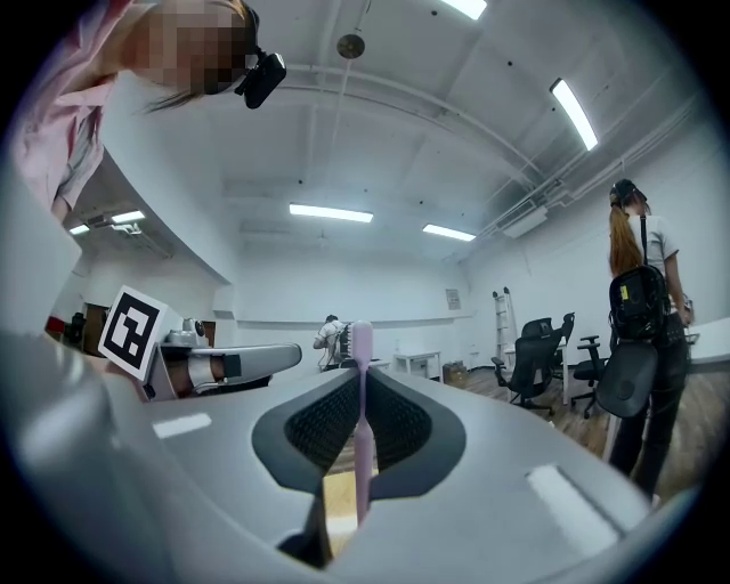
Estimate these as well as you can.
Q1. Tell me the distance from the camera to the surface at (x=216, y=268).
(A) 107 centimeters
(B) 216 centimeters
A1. (B)

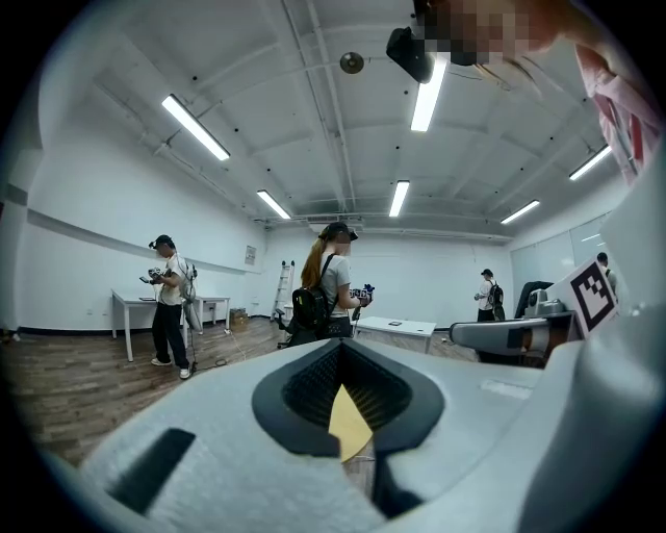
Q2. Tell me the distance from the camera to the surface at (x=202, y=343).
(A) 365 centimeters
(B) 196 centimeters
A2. (B)

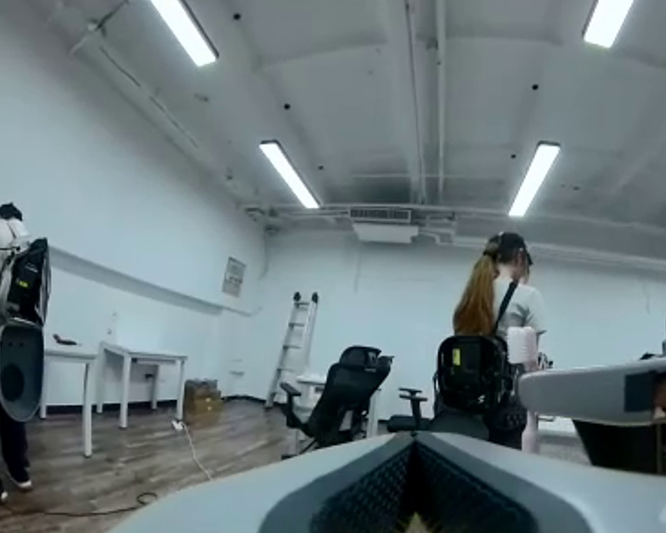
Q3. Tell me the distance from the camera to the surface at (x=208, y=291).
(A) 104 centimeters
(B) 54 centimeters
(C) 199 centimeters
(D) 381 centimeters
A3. (D)

